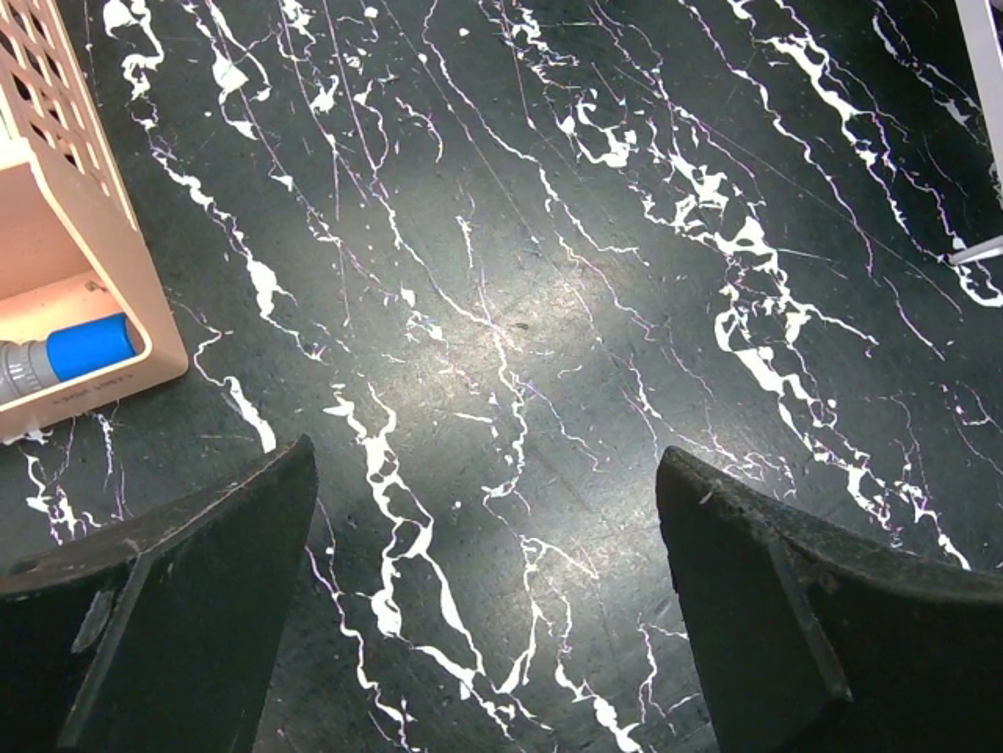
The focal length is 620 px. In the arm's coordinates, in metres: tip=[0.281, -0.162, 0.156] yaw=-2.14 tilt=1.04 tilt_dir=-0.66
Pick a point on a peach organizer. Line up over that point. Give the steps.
Peach organizer: at (57, 195)
Where the gripper would land: (444, 470)
Offset right in the picture ≈ -0.138 m
Offset up in the picture ≈ 0.089 m
Picture right, in the arm's axes = (cos(yaw), sin(yaw)) = (cos(-2.14), sin(-2.14)) = (-0.539, -0.842)
Picture up, in the arm's axes = (-sin(yaw), cos(yaw)) = (0.842, -0.539)
Move = offset right · picture right + offset up · picture up = -0.138 · (-0.539, -0.842) + 0.089 · (0.842, -0.539) = (0.149, 0.068) m
Goal = tip + move = (0.281, -0.162) + (0.149, 0.068) = (0.430, -0.094) m
Length of the move = √(0.149² + 0.068²) = 0.164 m
Lined up before moving (within 0.02 m)? 0.164 ≥ 0.02, so no
